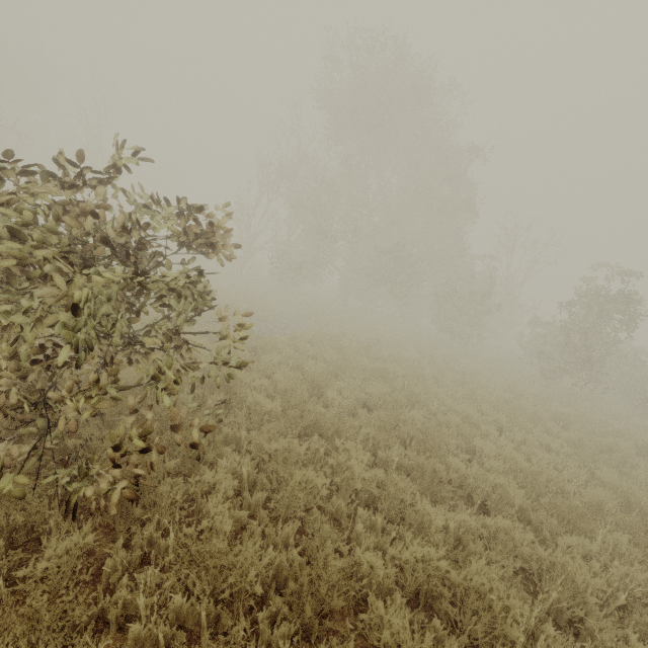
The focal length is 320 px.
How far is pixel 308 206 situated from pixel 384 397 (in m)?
17.6

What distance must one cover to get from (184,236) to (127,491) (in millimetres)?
2875

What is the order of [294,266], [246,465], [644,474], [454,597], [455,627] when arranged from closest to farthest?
1. [455,627]
2. [454,597]
3. [246,465]
4. [644,474]
5. [294,266]

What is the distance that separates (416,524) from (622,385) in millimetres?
20414

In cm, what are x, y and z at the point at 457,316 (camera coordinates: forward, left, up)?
(2092, -860, 49)

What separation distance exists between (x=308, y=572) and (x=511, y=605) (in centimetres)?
199

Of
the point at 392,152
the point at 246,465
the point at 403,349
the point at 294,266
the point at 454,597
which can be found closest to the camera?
the point at 454,597

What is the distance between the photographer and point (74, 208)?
3.42 meters

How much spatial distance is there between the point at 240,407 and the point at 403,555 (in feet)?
12.5

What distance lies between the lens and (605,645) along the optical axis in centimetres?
331

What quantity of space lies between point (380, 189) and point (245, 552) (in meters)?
26.2

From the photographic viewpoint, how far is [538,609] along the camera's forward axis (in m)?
3.48

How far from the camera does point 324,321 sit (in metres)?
18.7

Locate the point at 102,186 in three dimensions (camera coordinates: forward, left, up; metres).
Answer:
(3.52, 2.41, 1.49)

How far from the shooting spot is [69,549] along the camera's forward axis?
105 inches

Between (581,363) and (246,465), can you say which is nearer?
(246,465)

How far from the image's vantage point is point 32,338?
2695 mm

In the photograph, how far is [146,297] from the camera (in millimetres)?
4066

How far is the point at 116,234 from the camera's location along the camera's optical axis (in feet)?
11.3

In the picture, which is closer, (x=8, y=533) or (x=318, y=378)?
(x=8, y=533)

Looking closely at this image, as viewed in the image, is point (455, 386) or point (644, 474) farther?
point (455, 386)

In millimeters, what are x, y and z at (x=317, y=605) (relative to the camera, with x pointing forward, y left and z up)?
(2852, 58, -2482)

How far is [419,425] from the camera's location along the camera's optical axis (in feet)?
23.4
